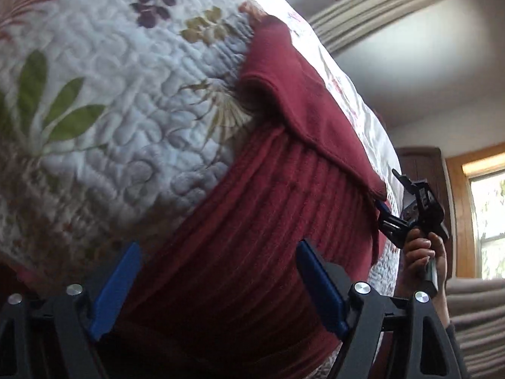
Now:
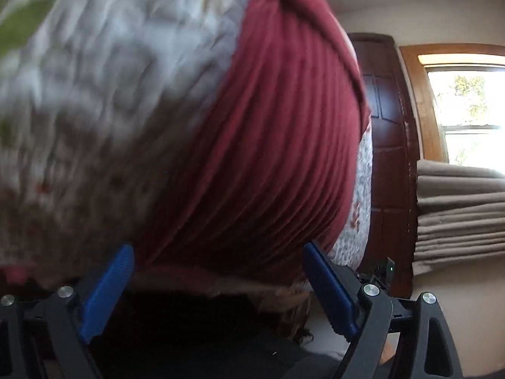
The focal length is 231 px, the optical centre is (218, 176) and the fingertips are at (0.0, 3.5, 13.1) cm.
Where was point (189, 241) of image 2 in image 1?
[160, 309]
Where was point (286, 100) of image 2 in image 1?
[266, 214]
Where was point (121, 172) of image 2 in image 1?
[121, 239]
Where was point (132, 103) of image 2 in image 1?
[136, 198]
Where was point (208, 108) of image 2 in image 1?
[188, 214]
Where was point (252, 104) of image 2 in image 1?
[231, 214]
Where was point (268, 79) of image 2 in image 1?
[250, 197]
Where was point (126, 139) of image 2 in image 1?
[128, 220]
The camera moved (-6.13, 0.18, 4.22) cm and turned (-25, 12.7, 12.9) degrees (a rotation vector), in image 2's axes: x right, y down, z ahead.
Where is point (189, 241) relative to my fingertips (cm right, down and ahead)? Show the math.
In image 1: (160, 309)
Lens distortion: significant, but it mostly cancels in the depth
Without the rotation = (160, 309) rotated by (25, -12.7, -12.9) degrees = (133, 214)
Parallax in x = 133 - 189 = -56 px
Pixels from centre = 133 - 218 = -85 px
Depth = (focal length * move right - pixels from centre * move ahead) / parallax = (231 * (-6.13) - (-85) * 4.22) / (-56) = (-1416.03 - (-358.7)) / (-56) = -1057.33 / (-56) = 18.9 cm
Right of the camera ≈ -2.4 cm
Down from the camera ≈ 5.5 cm
From the fingertips = (right, down, depth) - fingertips = (-2.4, 5.5, 18.9) - (0.0, 3.5, 13.1) = (-2.4, 2.0, 5.8) cm
If I closed now, would that point be between the fingertips? no
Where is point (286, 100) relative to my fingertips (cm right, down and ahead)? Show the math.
In image 1: (266, 214)
Lens distortion: small
Without the rotation = (266, 214) rotated by (25, -12.7, -12.9) degrees = (210, 106)
Parallax in x = 210 - 286 = -76 px
Pixels from centre = 210 - 218 = -8 px
Depth = (focal length * move right - pixels from centre * move ahead) / parallax = (231 * (-6.13) - (-8) * 4.22) / (-76) = (-1416.03 - (-33.76)) / (-76) = -1382.27 / (-76) = 18.2 cm
Right of the camera ≈ 5.8 cm
Down from the camera ≈ -6.5 cm
From the fingertips = (right, down, depth) - fingertips = (5.8, -6.5, 18.2) - (0.0, 3.5, 13.1) = (5.8, -10.0, 5.1) cm
If I closed now, would that point be between the fingertips? no
